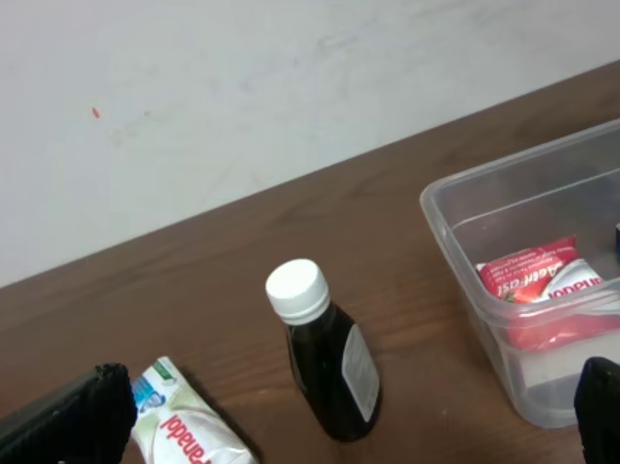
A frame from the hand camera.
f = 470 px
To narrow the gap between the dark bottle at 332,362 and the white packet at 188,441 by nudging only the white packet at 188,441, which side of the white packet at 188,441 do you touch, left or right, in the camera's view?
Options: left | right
left
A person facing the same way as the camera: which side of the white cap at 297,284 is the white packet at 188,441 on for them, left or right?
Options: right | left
left
